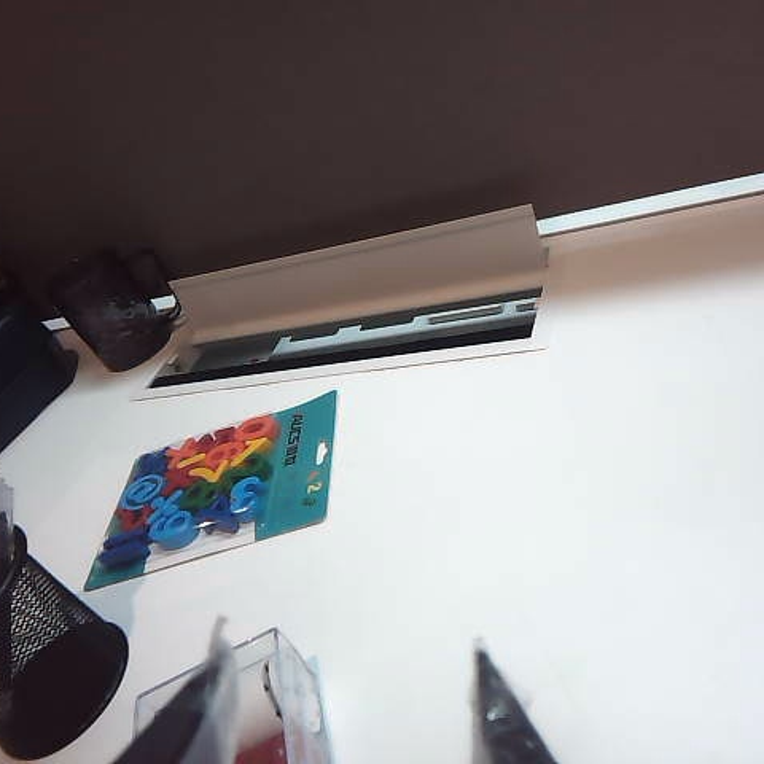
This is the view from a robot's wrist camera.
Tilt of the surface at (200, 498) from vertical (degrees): 88 deg
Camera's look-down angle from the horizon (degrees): 34 deg
